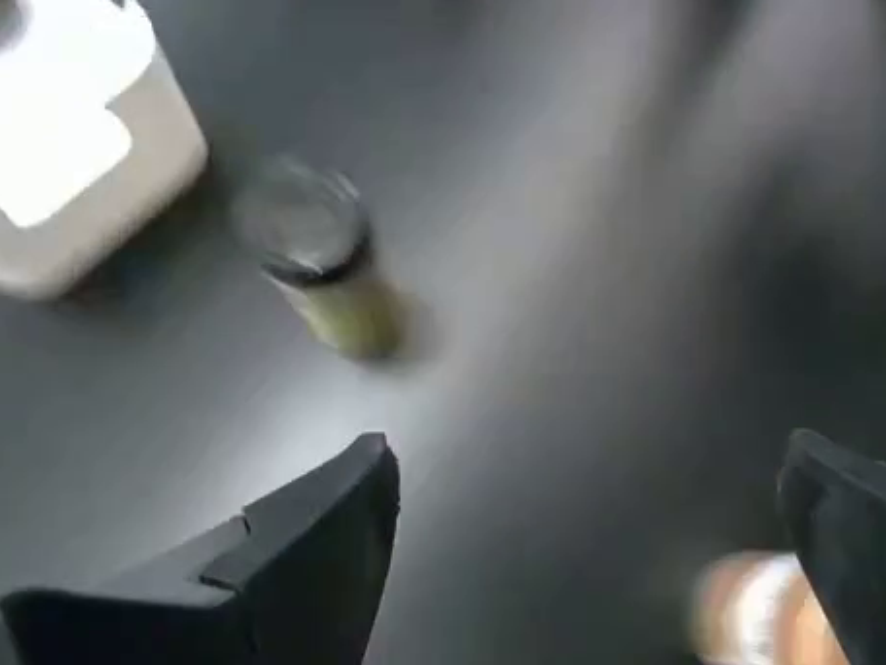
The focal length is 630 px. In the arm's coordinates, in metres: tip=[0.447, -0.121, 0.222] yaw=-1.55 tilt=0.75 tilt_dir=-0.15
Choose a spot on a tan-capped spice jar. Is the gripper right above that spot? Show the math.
Tan-capped spice jar: pixel (764, 638)
Spot straight below the gripper: (485, 558)
Offset right in the image ≈ 0.095 m
Offset up in the image ≈ -0.033 m
Image right, in the arm's axes = (cos(yaw), sin(yaw)) = (cos(-1.55), sin(-1.55)) = (0.021, -1.000)
Image up, in the arm's axes = (-sin(yaw), cos(yaw)) = (1.000, 0.021)
Move = offset right × image right + offset up × image up = 0.095 × (0.021, -1.000) + (-0.033) × (1.000, 0.021) = (-0.031, -0.096) m
Goal = tip + move = (0.447, -0.121) + (-0.031, -0.096) = (0.416, -0.217) m
Distance to move = √((-0.031)² + (-0.096)²) = 0.101 m
Lined up (within 0.02 m)? 0.101 ≥ 0.02, so no
